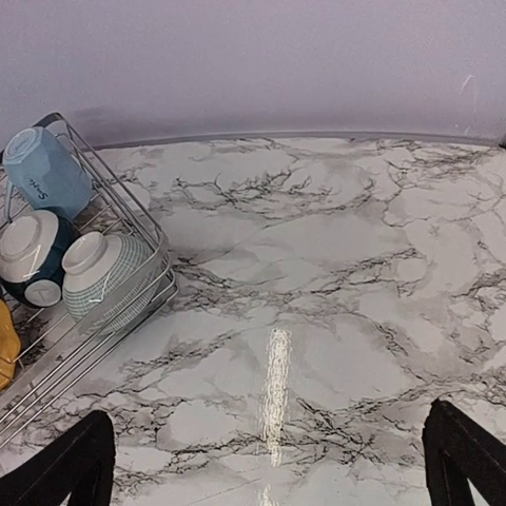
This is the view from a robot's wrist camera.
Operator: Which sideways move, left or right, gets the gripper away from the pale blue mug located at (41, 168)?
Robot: right
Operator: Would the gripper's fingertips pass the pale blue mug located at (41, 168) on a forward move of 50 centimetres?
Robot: yes
